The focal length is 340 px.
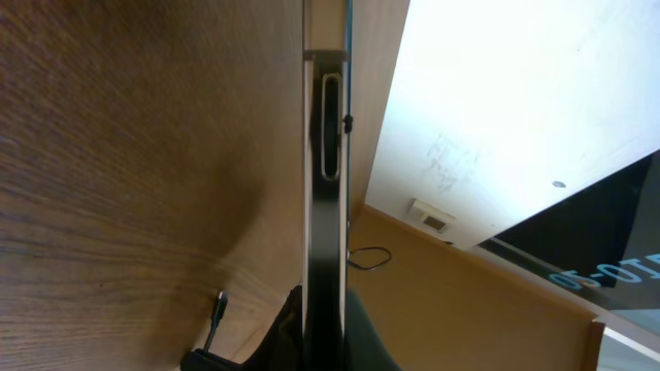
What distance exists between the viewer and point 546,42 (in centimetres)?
38.5

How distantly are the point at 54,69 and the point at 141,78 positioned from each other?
0.097ft

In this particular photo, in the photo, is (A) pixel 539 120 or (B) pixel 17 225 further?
(A) pixel 539 120

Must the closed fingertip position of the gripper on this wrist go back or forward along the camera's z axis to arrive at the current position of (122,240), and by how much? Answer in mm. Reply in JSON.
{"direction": "forward", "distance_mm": 55}

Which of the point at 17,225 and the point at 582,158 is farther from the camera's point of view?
the point at 582,158

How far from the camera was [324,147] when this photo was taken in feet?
0.21

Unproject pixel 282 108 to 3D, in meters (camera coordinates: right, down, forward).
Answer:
(-0.035, -0.056, 0.240)

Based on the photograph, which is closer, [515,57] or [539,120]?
[515,57]

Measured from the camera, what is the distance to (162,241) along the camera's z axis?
17.9 centimetres

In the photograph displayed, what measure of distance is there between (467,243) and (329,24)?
1.07 m

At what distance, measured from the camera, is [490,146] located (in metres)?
0.59

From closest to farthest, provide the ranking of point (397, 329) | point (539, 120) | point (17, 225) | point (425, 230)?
point (17, 225) < point (539, 120) < point (397, 329) < point (425, 230)

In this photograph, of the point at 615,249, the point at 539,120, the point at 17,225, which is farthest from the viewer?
the point at 615,249

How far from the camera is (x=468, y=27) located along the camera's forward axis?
16.38 inches

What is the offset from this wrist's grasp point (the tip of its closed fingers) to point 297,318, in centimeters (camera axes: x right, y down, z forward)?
(-0.6, -0.5, -2.3)

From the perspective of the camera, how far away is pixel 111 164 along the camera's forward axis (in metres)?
0.13

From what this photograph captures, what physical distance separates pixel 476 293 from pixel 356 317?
112.3 cm

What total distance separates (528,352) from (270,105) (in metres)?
1.12

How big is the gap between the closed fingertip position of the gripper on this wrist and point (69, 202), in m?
0.10

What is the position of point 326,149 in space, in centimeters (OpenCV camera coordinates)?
(-0.1, -0.7, 6.6)

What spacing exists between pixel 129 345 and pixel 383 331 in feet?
3.01

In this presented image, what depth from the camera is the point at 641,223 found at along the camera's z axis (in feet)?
2.20

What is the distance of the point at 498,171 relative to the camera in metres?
0.64

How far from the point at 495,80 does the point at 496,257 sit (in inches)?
31.78

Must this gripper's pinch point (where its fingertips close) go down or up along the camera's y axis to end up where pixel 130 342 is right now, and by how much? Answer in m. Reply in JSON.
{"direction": "down", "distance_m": 0.058}

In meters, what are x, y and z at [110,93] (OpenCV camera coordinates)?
(-0.075, -0.032, 0.113)

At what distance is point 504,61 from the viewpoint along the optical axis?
43.3 centimetres
